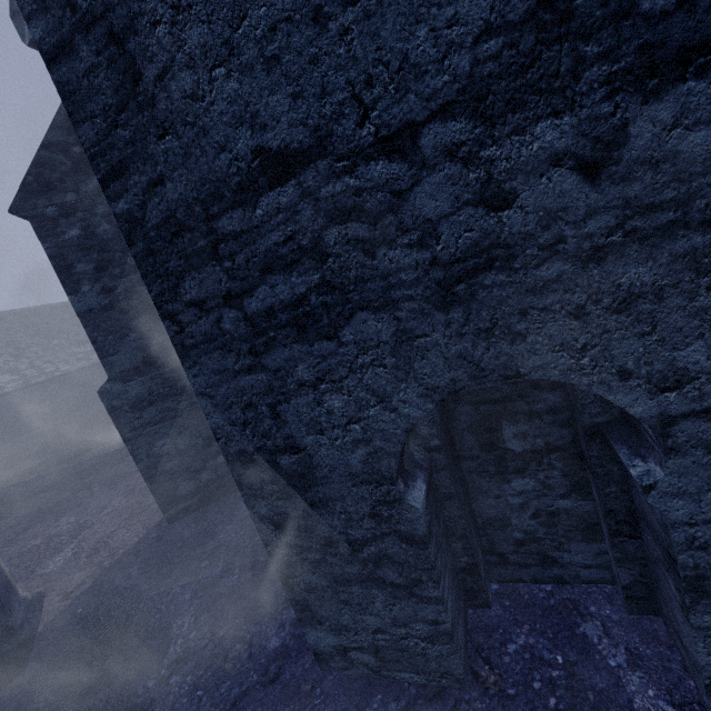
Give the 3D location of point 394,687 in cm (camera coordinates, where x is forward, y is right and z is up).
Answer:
(238, 26, -222)

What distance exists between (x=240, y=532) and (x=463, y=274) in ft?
15.0

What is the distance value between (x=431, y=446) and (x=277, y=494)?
1.05 m

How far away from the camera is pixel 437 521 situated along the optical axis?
7.46 ft

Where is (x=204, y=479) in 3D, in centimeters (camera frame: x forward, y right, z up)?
(559, -237, -195)

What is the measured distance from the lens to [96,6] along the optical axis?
1650mm

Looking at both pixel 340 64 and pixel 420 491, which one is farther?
pixel 420 491

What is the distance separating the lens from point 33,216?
4625 mm

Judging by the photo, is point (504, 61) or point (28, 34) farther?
point (28, 34)

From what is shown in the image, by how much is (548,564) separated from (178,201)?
343cm

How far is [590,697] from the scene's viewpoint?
2.01m

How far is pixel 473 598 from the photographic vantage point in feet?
8.79

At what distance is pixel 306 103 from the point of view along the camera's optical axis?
4.93 ft

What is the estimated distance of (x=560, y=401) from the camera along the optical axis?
7.48 feet

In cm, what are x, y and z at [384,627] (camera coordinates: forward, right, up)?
(229, 19, -175)

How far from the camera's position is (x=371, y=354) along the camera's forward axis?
5.75ft

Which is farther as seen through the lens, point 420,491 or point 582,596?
point 582,596

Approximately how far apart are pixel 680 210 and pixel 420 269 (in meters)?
0.92

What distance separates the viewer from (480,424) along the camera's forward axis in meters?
2.49

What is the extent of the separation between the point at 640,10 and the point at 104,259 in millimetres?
5762

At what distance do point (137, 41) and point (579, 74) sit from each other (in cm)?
189

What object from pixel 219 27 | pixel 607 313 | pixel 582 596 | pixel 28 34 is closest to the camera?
pixel 607 313

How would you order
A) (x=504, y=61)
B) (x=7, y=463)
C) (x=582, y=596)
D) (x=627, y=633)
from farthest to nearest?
(x=7, y=463) > (x=582, y=596) > (x=627, y=633) > (x=504, y=61)
